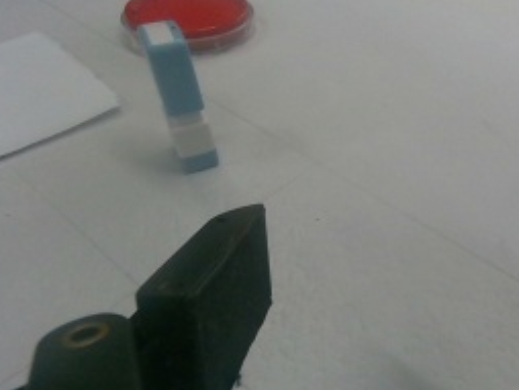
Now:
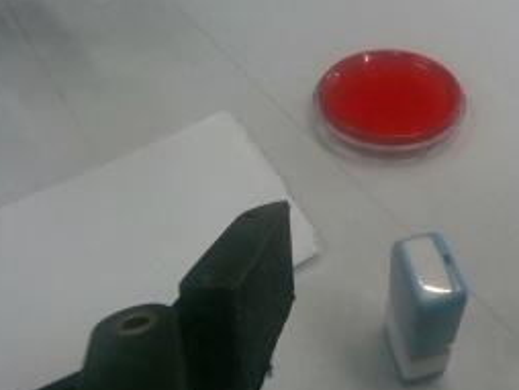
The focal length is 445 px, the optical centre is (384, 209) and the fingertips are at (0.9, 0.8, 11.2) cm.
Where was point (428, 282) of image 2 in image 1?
[156, 39]
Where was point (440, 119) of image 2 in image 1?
[231, 21]
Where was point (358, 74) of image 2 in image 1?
[162, 0]
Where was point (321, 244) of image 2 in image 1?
[123, 102]
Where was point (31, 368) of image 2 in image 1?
out of view
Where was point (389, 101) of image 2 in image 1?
[188, 14]
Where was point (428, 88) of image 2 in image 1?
[222, 5]
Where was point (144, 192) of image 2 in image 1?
out of view
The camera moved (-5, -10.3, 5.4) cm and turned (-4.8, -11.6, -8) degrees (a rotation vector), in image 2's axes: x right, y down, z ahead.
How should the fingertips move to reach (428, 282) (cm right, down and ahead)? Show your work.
Same point in image 1: (156, 39)
Lens distortion: small
Corrected for the turn = (156, 39) rotated by (4.8, 11.6, 8) degrees = (281, -14)
Disparity in y = -14 - 282 = -296 px
Pixels from centre = -14 - 209 = -223 px
Depth = (focal length × move down - pixels from centre × move ahead) / disparity = (445 × (-10.3) - (-223) × 5.4) / (-296) = (-4583.5 - (-1204.2)) / (-296) = -3379.3 / (-296) = 11.4 cm
Right of the camera = (x - centre x) × depth / focal length = (428 - 384) × 11.4 / 445 = 1.1 cm
Down from the camera = (y - centre y) × depth / focal length = (282 - 209) × 11.4 / 445 = 1.9 cm
Offset = (right, down, depth) - fingertips = (1.1, 1.9, 11.4) - (0.9, 0.8, 11.2) = (0.2, 1.1, 0.2) cm
Would closing now pinch that exact spot? maybe
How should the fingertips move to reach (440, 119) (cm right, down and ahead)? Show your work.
Same point in image 1: (231, 21)
Lens distortion: small
Corrected for the turn = (231, 21) rotated by (4.8, 11.6, 8) degrees = (352, -29)
Disparity in y = -29 - 119 = -148 px
Pixels from centre = -29 - 209 = -238 px
Depth = (focal length × move down - pixels from centre × move ahead) / disparity = (445 × (-10.3) - (-238) × 5.4) / (-148) = (-4583.5 - (-1285.2)) / (-148) = -3298.3 / (-148) = 22.3 cm
Right of the camera = (x - centre x) × depth / focal length = (440 - 384) × 22.3 / 445 = 2.8 cm
Down from the camera = (y - centre y) × depth / focal length = (119 - 209) × 22.3 / 445 = -4.5 cm
Offset = (right, down, depth) - fingertips = (2.8, -4.5, 22.3) - (0.9, 0.8, 11.2) = (1.9, -5.3, 11.1) cm
Would closing now pinch that exact spot? no
